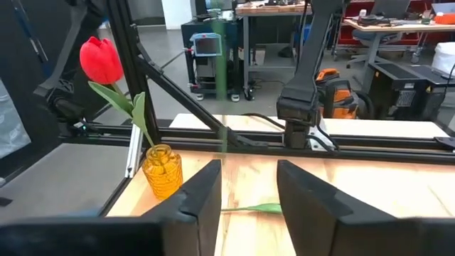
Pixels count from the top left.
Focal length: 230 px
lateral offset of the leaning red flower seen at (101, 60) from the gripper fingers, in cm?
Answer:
13.5 to the left
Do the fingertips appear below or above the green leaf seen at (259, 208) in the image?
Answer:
Above
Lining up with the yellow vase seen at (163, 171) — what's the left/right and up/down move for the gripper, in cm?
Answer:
13.1 to the left, 16.2 down
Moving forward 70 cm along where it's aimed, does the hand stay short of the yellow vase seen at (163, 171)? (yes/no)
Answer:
No
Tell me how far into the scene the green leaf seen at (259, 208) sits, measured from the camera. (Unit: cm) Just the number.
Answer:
41.2
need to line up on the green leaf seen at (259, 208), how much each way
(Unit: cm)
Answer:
4.5 to the right, 22.2 down
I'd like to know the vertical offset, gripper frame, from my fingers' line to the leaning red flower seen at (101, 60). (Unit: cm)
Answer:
4.0 up
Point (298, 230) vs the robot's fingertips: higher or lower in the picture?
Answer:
Lower
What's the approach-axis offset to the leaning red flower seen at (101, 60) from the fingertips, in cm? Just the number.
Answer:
13.5
